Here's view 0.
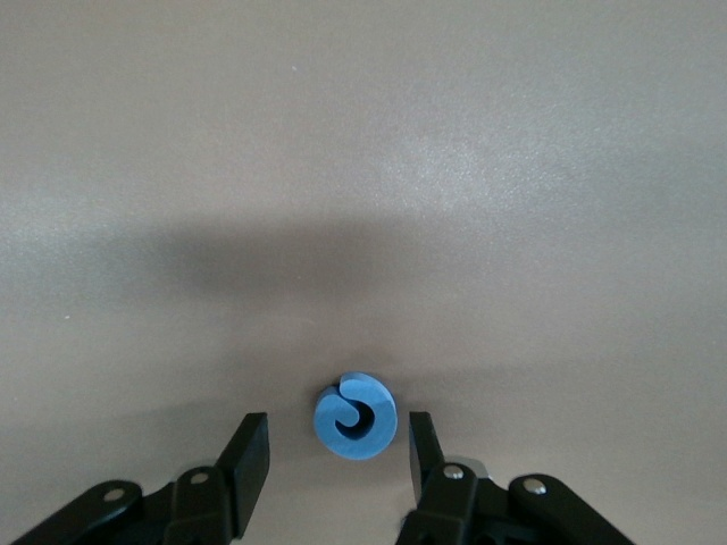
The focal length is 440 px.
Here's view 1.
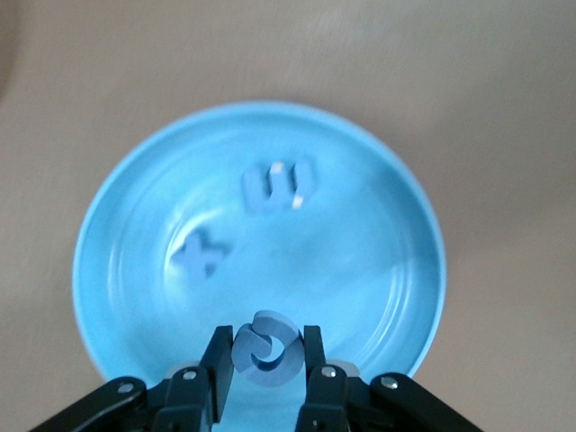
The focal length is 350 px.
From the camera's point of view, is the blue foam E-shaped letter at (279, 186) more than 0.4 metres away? no
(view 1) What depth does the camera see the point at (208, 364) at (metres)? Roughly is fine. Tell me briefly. Depth: 0.12 metres.
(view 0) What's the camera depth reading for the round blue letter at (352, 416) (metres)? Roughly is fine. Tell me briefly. Depth: 0.17 metres.
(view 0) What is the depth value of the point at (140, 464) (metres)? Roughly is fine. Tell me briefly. Somewhere near 0.18 metres.
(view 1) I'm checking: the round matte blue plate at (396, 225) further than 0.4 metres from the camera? no
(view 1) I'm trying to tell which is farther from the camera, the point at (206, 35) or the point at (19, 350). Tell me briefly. The point at (19, 350), I'd say.
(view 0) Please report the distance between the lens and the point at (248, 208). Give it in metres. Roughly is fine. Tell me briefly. Looks like 0.17 metres.
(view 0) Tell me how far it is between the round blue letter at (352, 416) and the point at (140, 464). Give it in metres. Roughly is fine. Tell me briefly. It's about 0.09 metres.
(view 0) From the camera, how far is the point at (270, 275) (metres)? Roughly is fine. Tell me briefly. The camera is 0.17 metres from the point at (270, 275).
